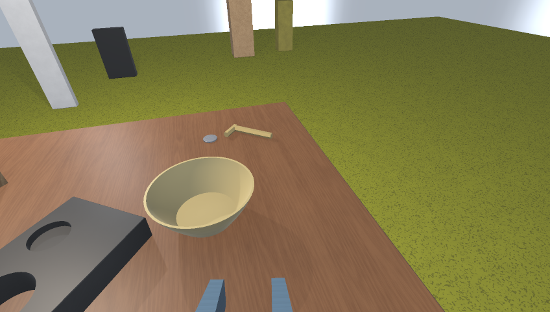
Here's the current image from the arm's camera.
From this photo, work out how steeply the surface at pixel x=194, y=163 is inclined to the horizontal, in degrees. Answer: 66°.
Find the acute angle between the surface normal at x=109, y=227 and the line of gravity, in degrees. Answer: 0°.
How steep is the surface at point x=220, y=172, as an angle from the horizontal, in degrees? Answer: 60°.
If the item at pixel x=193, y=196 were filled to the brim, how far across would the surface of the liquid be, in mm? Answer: 90 millimeters.
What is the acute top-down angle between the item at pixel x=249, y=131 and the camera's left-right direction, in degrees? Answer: 25°.
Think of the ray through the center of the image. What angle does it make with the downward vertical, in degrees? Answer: 56°.
